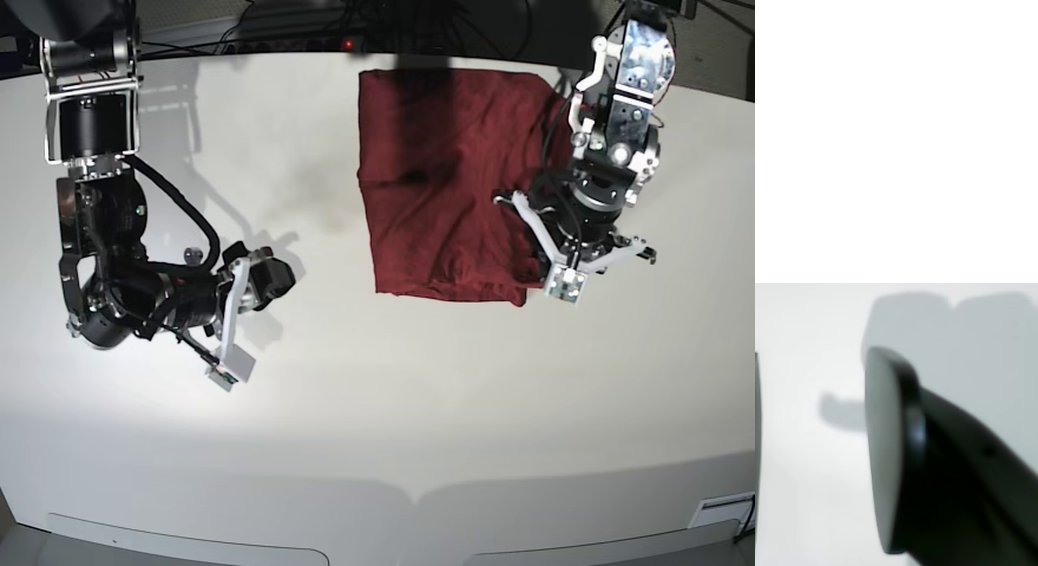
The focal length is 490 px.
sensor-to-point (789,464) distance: 18.3 cm
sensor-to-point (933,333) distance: 16.8 cm
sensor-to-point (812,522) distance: 18.6 cm
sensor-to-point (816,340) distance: 17.4 cm
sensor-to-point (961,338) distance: 16.7 cm
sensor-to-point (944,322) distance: 16.7 cm
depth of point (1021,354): 16.5 cm
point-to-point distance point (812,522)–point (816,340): 7.0 cm
